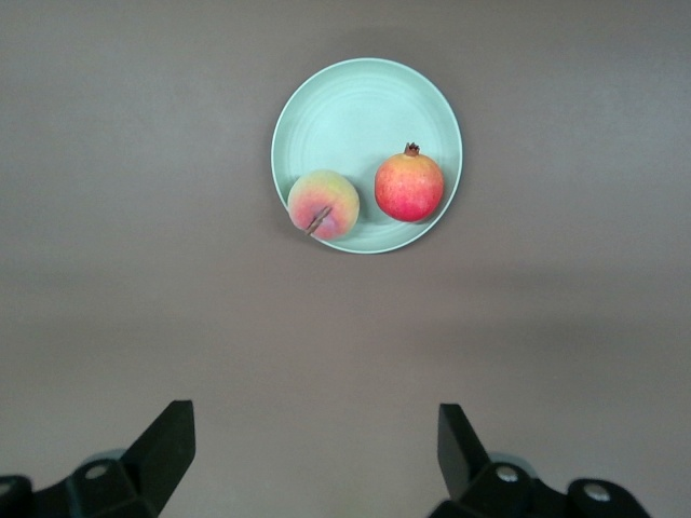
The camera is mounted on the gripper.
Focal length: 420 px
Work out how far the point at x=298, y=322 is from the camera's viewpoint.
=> ~56.0 cm
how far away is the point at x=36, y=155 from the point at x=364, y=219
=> ~43.3 cm
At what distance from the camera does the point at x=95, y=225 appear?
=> ~55.0 cm
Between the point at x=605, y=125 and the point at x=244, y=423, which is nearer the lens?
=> the point at x=605, y=125
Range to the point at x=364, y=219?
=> ~52.6 cm
